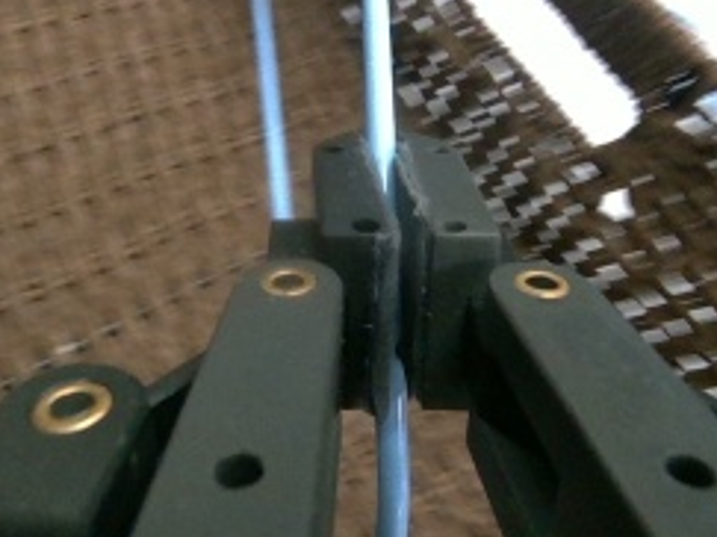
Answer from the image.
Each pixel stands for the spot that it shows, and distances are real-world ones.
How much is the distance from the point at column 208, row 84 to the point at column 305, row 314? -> 8.2 in
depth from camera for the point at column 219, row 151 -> 9.7 in
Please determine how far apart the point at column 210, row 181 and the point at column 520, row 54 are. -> 5.0 in
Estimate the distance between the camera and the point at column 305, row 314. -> 2.9 in
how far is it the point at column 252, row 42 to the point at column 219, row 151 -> 2.4 in
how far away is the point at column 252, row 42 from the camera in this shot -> 10.9 in
